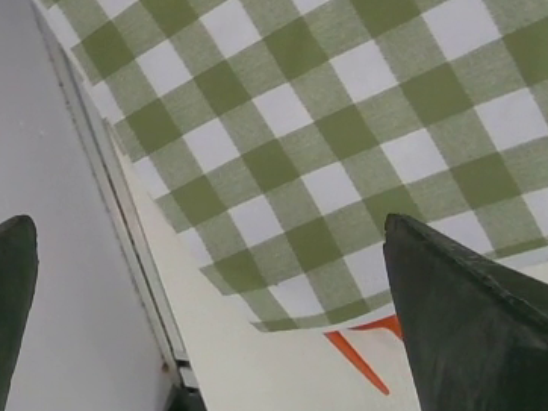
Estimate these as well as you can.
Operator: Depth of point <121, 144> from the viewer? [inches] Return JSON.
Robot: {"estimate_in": 14.0}
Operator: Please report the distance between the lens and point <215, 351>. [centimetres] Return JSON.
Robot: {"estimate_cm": 43.4}
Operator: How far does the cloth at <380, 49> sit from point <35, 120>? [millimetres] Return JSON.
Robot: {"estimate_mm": 246}
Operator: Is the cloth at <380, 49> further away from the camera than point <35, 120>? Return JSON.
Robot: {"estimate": false}
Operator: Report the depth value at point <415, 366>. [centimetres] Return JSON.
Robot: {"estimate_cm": 13.5}
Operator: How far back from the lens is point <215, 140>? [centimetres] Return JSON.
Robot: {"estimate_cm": 33.5}
